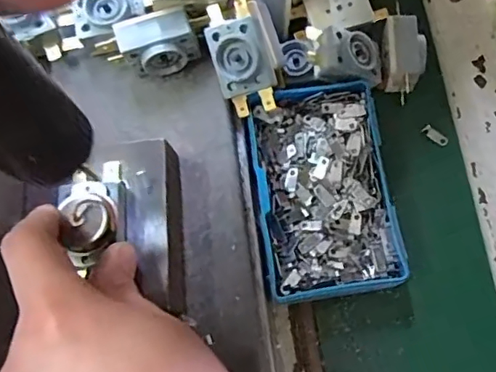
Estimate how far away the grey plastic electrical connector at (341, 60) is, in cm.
30.4
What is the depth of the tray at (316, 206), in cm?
29.0
